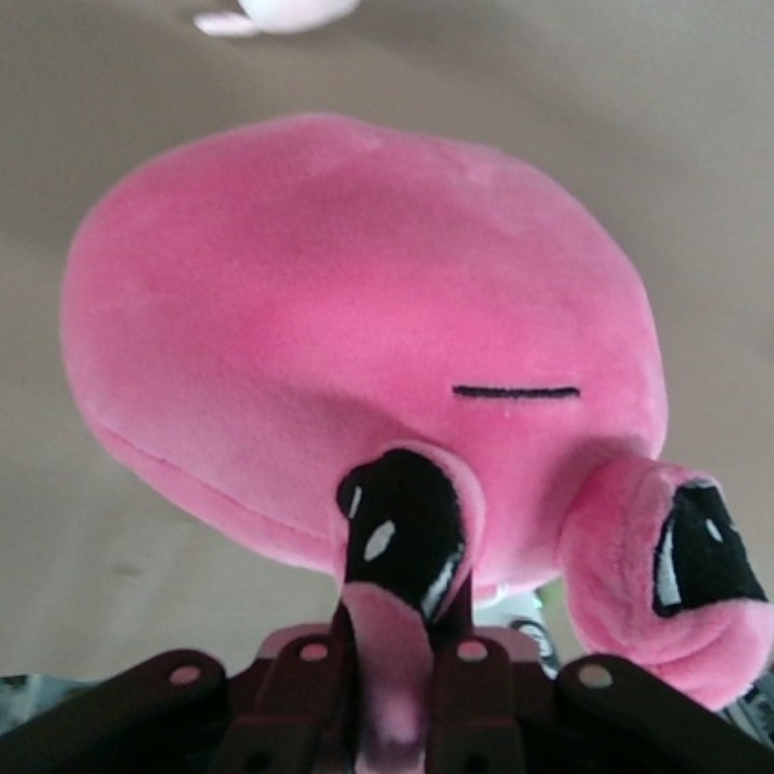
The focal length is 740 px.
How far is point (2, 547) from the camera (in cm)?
62.4
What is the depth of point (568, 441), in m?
0.172
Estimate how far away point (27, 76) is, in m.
0.443
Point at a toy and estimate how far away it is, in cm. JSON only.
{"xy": [360, 339], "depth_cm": 16.7}
